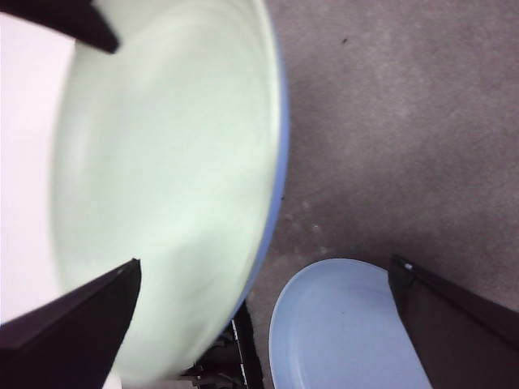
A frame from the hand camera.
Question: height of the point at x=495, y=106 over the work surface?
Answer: About 0.0 centimetres

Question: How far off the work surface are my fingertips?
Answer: About 19.8 centimetres

